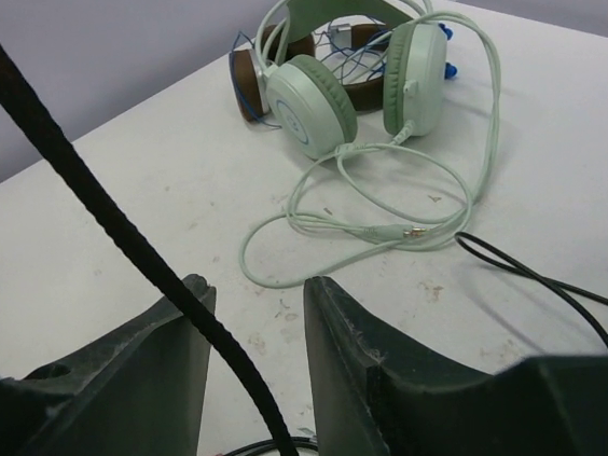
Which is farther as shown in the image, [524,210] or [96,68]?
[96,68]

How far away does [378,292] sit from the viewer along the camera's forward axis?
0.359 metres

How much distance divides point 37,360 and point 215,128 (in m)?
0.327

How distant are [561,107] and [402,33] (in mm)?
168

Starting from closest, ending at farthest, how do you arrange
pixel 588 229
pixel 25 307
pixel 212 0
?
pixel 588 229
pixel 25 307
pixel 212 0

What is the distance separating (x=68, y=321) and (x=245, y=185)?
0.214 m

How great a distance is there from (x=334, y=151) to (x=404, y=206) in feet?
0.267

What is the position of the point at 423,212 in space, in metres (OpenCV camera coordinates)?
(0.099, -0.013, 0.404)

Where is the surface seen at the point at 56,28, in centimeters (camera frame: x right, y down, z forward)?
(-33.0, -26.6, 59.5)

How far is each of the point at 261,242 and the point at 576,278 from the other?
0.799 feet

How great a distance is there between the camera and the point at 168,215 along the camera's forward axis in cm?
48.3

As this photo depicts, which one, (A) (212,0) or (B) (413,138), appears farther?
(A) (212,0)

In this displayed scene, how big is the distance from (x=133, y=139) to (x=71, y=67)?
0.484ft

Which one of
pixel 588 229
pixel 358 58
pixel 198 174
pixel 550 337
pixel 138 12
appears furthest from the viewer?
pixel 138 12

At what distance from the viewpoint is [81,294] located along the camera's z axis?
432 mm

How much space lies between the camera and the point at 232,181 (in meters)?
0.494

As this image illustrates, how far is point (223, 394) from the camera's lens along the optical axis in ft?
1.084

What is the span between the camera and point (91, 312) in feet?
1.363

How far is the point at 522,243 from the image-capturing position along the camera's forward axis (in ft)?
1.184

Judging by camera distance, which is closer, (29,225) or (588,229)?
(588,229)

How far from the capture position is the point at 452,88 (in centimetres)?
51.2

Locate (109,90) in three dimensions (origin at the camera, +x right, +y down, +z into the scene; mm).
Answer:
(-289, -205, 672)

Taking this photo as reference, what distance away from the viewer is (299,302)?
371 mm
